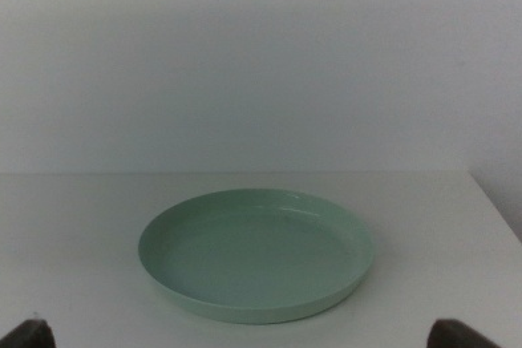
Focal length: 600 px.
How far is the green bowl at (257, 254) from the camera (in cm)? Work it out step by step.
Actual size ≈ 18.3 cm
Opposite edges: (140, 256), (372, 256)
Size in the image = 372 - 140 = 232 px
Distance = focal length * actual size / size in the image = 600 * 18.3 / 232 = 47.3 cm
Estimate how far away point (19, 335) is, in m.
0.108
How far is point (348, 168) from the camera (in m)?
0.641
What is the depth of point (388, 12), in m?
0.570
